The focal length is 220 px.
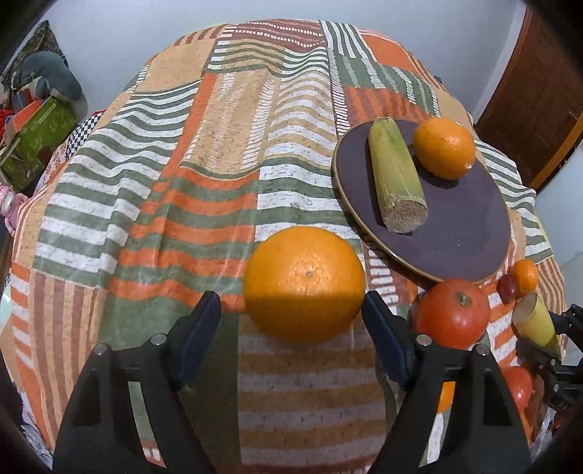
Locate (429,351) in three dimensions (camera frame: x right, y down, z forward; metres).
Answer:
(0.051, 0.043, 0.063)

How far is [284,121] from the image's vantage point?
0.196 metres

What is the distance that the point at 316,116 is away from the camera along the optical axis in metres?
0.207

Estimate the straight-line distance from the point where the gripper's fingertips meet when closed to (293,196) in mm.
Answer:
68

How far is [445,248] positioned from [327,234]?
11.3 centimetres

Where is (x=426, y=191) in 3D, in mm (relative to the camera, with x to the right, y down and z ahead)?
(125, -40, 179)

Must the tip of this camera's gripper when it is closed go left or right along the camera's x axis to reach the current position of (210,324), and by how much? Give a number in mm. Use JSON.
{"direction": "left", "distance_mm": 37}

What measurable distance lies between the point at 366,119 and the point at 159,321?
0.275 meters

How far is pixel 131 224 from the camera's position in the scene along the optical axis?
14.6 cm

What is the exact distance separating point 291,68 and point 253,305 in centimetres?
33.4

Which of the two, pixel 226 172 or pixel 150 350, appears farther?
pixel 226 172

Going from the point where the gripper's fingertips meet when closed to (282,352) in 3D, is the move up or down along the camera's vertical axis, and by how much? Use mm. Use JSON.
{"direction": "down", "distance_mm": 32}

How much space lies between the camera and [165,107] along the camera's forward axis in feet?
0.751

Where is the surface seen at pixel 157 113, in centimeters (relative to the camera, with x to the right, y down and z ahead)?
(-17.7, -16.0, 22.4)

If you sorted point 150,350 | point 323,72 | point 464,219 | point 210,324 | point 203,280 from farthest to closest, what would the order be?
1. point 323,72
2. point 464,219
3. point 203,280
4. point 210,324
5. point 150,350

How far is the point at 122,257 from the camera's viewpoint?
13.2cm

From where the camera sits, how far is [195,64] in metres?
0.248

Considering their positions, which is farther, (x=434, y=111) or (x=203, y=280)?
(x=434, y=111)

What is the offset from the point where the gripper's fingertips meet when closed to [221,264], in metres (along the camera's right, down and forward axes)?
(-0.047, -0.015, 0.013)

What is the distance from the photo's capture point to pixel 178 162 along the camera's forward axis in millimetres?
187

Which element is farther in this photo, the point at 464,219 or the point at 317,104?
the point at 317,104

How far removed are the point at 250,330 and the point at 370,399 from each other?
0.083m

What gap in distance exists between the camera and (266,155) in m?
0.177

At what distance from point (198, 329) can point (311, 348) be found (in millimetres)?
67

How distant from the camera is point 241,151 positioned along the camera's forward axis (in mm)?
197

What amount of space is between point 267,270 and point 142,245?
0.344 feet

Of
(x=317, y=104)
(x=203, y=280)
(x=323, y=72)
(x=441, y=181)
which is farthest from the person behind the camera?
(x=323, y=72)
